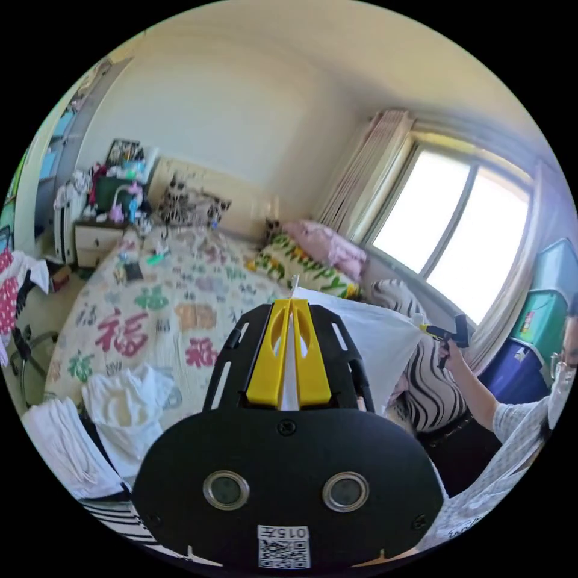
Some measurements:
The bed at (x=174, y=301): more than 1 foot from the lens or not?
yes
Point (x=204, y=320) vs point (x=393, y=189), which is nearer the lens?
point (x=204, y=320)
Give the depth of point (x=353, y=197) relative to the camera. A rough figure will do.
about 5 feet
